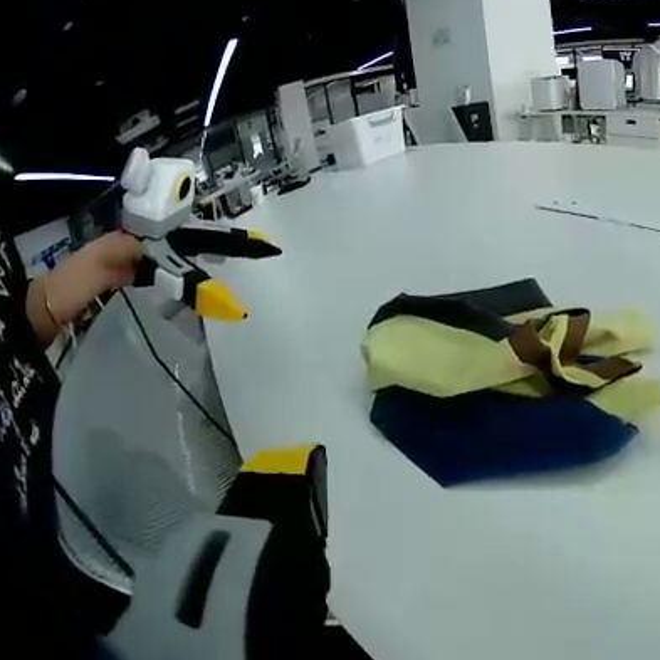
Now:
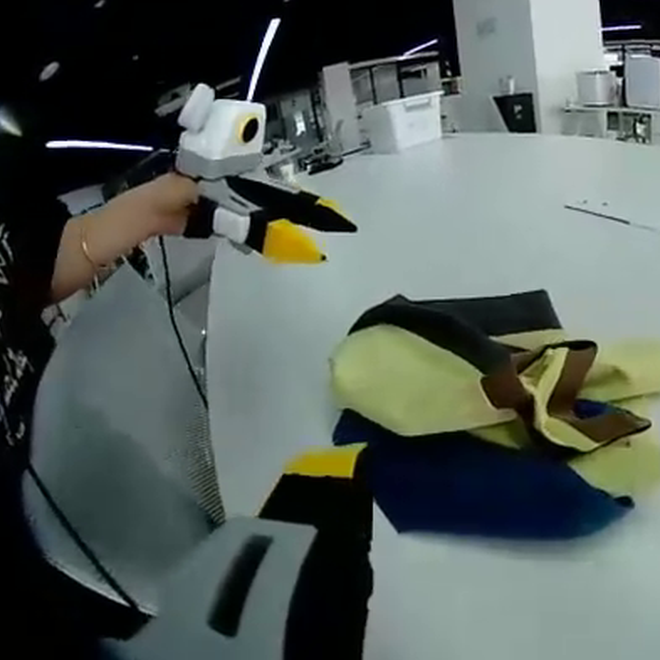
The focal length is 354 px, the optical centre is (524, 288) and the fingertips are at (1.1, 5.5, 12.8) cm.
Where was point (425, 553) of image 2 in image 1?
[470, 497]
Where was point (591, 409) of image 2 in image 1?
[593, 360]
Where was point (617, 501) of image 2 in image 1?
[626, 426]
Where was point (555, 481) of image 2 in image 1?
[575, 414]
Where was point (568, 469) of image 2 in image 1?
[585, 402]
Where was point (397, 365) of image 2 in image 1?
[426, 344]
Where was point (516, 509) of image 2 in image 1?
[546, 443]
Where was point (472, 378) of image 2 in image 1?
[494, 344]
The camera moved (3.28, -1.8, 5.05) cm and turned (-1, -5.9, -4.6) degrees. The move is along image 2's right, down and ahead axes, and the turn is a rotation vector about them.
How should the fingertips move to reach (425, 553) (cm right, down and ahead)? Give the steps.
Same point in image 1: (470, 497)
Lens distortion: too large to triangulate
Estimated depth ~ 15.1 cm
Right of the camera ~ -5.5 cm
Down from the camera ~ 14.7 cm
Offset = (right, down, depth) - fingertips = (-5.5, 14.7, 15.1) - (1.1, 5.5, 12.8) = (-6.6, 9.2, 2.3) cm
Would the fingertips close on that exact spot? no
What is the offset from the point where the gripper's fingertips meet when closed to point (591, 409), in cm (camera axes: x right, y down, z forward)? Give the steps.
Same point in image 1: (593, 360)
Lens distortion: too large to triangulate
Estimated depth ~ 19.8 cm
Right of the camera ~ 4.0 cm
Down from the camera ~ 7.1 cm
Offset = (right, down, depth) - fingertips = (4.0, 7.1, 19.8) - (1.1, 5.5, 12.8) = (2.9, 1.6, 7.0) cm
Would the fingertips close on that exact spot? no
